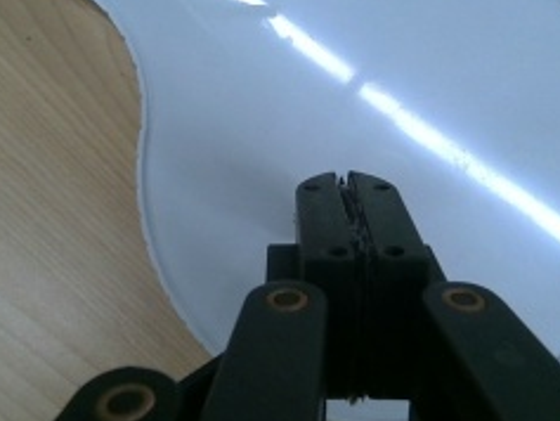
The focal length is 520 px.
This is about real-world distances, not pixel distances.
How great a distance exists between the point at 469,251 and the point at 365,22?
8.5 cm

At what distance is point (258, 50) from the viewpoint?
6.81 inches

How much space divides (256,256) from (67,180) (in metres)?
0.077

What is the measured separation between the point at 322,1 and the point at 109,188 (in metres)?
0.101

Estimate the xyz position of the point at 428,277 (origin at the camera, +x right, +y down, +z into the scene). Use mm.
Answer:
(24, 11, 82)

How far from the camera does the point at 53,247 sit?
19.6cm

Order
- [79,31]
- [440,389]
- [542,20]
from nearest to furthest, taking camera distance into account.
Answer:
[440,389] < [542,20] < [79,31]

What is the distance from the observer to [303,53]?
0.564 feet

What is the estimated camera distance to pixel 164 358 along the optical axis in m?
0.195

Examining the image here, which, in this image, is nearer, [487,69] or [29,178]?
[487,69]

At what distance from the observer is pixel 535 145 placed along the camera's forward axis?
0.166 meters

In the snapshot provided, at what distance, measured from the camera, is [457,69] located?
16.7cm

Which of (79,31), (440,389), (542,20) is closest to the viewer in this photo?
(440,389)

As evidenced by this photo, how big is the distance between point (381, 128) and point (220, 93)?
2.20 inches

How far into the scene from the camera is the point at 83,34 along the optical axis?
188 millimetres

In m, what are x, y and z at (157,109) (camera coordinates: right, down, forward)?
(-0.042, -0.035, 0.176)

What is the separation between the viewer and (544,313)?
6.62 inches

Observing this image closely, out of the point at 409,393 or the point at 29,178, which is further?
the point at 29,178

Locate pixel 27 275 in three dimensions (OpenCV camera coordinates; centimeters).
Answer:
(-9.5, 2.4, 19.8)

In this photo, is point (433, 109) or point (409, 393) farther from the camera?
point (433, 109)

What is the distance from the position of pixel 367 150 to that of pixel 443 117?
27 mm

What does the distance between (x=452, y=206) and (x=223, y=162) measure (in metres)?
0.079

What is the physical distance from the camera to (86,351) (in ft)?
0.650
